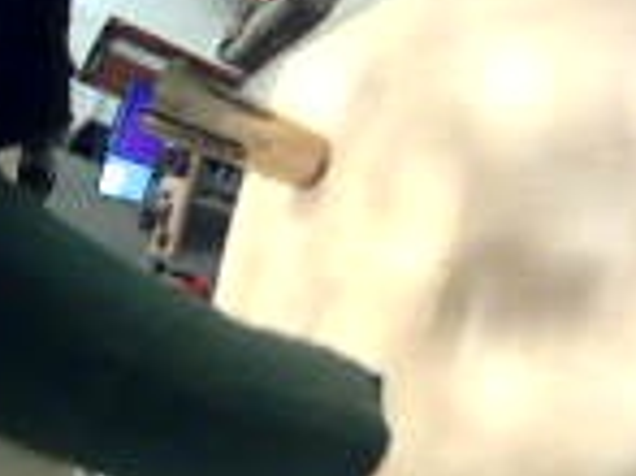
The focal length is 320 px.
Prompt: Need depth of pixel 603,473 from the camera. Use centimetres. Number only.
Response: 14.0

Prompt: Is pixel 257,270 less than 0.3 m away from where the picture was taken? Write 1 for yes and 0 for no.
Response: 0

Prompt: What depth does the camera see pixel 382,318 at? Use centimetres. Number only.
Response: 36.0

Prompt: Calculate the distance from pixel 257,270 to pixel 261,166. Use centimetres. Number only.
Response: 22.7

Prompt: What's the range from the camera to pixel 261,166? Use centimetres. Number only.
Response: 51.6

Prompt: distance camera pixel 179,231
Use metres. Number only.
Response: 1.469

